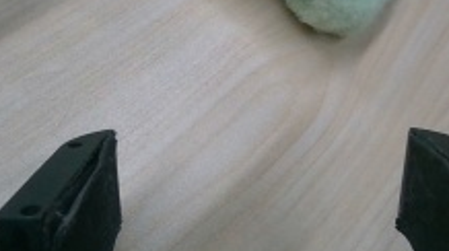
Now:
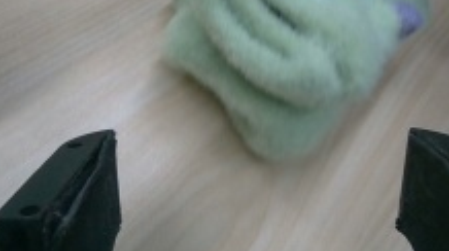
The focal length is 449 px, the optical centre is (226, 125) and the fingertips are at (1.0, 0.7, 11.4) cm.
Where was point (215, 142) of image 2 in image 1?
[270, 26]
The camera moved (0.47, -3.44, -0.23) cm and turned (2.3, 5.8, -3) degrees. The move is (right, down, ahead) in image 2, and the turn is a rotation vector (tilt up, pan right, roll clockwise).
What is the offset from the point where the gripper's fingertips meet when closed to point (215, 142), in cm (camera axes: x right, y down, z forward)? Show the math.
Same point in image 1: (270, 26)
Lens distortion: small
With the camera's turn undone = (270, 26) rotated by (-2.3, -5.8, 3) degrees = (229, 46)
Parallax in y = 46 - 142 = -96 px
Pixels from centre = 46 - 125 = -79 px
Depth = (focal length * move down - pixels from centre * move ahead) / parallax = (449 * (-3.44) - (-79) * (-0.23)) / (-96) = (-1544.56 - 18.17) / (-96) = -1562.73 / (-96) = 16.3 cm
Right of the camera = (x - centre x) * depth / focal length = (215 - 226) * 16.3 / 449 = -0.4 cm
Down from the camera = (y - centre y) * depth / focal length = (142 - 125) * 16.3 / 449 = 0.6 cm
From the fingertips = (right, down, depth) - fingertips = (-0.4, 0.6, 16.3) - (1.0, 0.7, 11.4) = (-1.4, -0.1, 4.9) cm
Is that point where the fingertips would close? no
